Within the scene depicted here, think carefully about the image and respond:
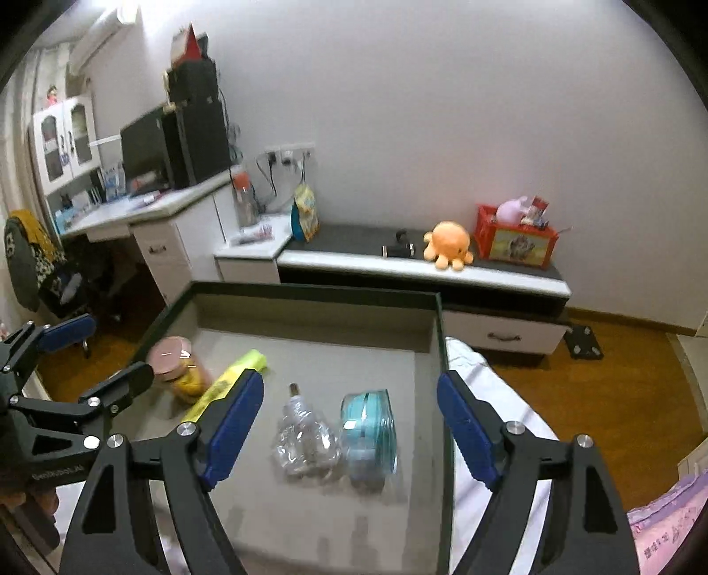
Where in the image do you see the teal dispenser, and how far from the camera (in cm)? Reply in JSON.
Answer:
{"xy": [370, 431], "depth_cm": 15.9}

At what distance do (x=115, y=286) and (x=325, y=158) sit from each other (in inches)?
69.33

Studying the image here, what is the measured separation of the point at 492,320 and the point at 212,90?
59.32 inches

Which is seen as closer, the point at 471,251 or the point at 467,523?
the point at 467,523

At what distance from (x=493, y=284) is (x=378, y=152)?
69.5 centimetres

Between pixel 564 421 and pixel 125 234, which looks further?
pixel 125 234

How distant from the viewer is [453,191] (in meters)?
1.039

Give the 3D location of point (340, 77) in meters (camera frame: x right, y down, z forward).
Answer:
(-0.029, -0.911, 0.818)

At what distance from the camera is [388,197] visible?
1129 mm

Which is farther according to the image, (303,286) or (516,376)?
(516,376)

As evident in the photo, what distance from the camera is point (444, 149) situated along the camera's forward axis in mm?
934

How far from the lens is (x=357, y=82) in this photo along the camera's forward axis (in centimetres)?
82.5

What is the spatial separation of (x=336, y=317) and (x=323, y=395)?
80 millimetres

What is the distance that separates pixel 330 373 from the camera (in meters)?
0.249

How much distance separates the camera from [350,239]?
1.124 m

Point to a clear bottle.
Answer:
(305,438)

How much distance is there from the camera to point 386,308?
0.862 ft

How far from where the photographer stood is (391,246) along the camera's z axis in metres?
1.011

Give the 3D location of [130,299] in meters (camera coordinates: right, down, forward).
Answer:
(-1.646, -0.032, 1.585)
